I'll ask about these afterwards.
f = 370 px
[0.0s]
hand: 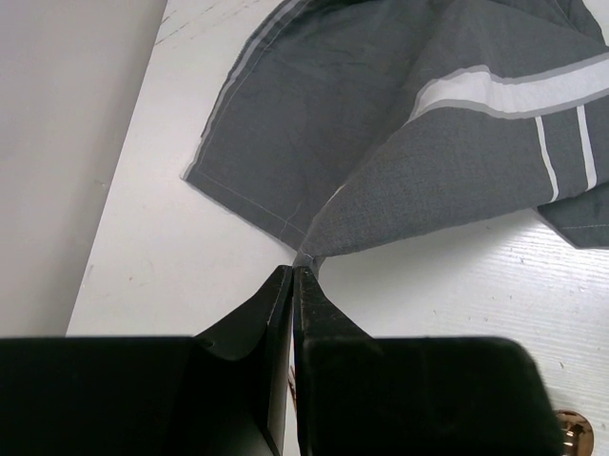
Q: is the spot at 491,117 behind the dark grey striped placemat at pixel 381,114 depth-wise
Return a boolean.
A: false
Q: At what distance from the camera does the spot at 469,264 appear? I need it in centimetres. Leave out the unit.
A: 34.1
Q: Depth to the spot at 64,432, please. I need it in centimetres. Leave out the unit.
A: 2.9
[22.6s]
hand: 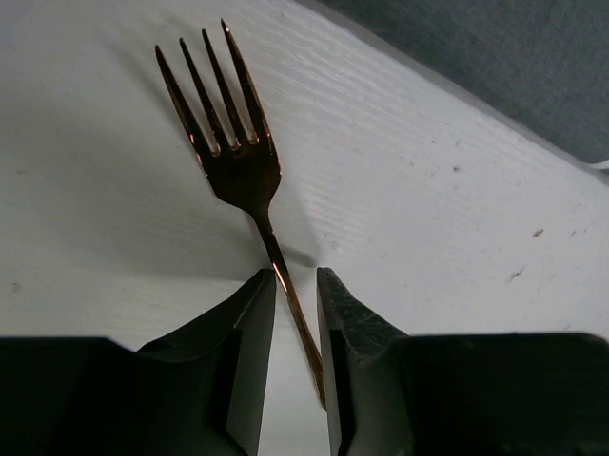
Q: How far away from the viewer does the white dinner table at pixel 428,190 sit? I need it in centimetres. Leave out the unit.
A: 14.3
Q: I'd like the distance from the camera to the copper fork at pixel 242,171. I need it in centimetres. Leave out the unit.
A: 11.8
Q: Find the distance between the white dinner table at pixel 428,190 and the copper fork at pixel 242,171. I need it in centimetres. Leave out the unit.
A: 7.2
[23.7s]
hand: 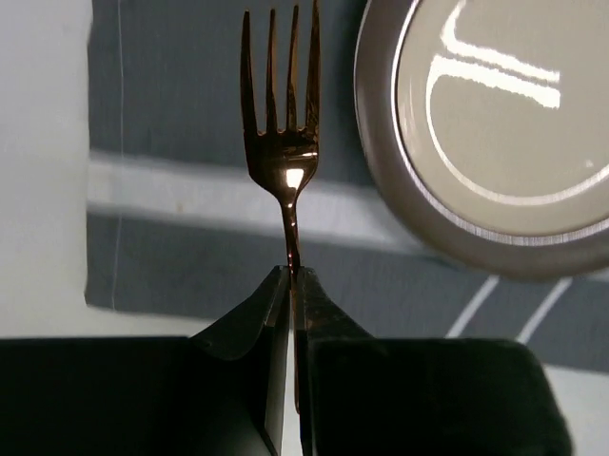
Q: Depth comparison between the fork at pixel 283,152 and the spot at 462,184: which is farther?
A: spot at 462,184
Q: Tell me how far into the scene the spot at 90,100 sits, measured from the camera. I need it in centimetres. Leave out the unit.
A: 21.2
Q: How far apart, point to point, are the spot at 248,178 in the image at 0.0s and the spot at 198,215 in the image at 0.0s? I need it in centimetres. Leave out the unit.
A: 7.5
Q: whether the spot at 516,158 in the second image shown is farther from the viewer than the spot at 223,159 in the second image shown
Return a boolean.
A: true
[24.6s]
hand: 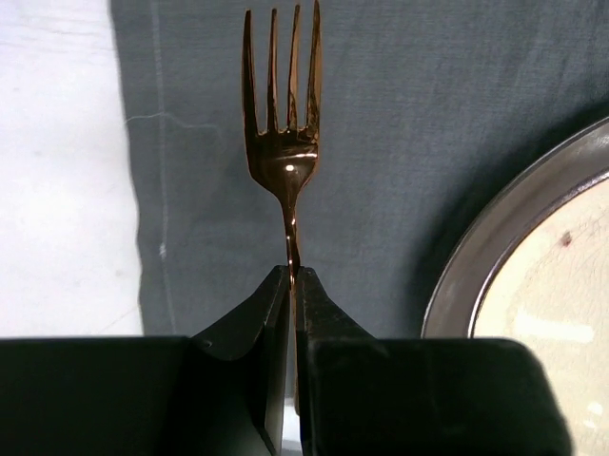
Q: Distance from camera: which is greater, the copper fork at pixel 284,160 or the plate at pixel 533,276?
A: plate
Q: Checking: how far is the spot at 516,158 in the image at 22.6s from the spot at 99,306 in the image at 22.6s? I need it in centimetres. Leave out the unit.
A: 16.7
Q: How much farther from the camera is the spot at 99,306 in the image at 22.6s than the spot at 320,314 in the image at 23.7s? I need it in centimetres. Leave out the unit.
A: 4.1
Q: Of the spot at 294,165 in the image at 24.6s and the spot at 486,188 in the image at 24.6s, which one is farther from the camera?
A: spot at 486,188 in the image at 24.6s
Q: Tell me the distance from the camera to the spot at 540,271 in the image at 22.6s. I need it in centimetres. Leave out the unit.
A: 19.5
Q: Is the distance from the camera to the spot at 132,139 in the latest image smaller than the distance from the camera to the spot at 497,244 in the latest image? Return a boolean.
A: false
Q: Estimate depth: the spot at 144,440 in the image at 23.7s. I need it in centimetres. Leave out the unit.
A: 2.9
